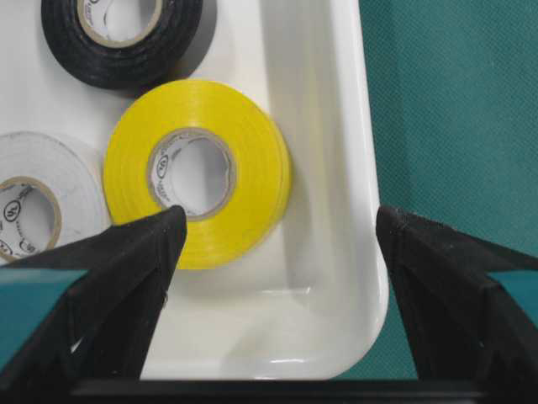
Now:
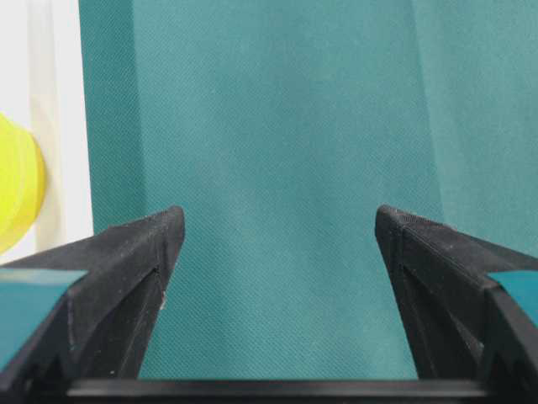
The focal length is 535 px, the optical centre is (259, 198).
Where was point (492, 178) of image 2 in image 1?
out of view
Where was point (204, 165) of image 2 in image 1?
[476, 158]
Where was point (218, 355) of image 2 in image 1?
hidden
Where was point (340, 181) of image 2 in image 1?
out of view
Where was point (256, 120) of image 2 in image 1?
out of view
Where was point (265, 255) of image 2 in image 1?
out of view
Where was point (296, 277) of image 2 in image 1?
out of view
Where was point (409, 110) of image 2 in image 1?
out of view
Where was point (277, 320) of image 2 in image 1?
out of view
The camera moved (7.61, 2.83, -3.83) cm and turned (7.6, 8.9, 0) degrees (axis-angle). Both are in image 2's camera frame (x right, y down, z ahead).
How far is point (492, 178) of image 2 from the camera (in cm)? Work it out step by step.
Match in image 1: out of view, so can't triangulate
Depth ≈ 24.5 cm
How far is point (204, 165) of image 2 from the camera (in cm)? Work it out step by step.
Match in image 1: (476, 158)
Lens distortion: small
Corrected for the turn = (476, 158) rotated by (-7.6, -8.9, 0) degrees = (384, 229)
Shift in x = 384 − 204 = 180 px
Pixels from centre = 384 − 259 = 125 px
Depth = (focal length × move right − pixels from centre × move ahead) ÷ shift = (535 × 7.61 − 125 × (-3.83)) ÷ 180 = (4071.35 − (-478.75)) ÷ 180 = 4550.1 ÷ 180 = 25.3 cm
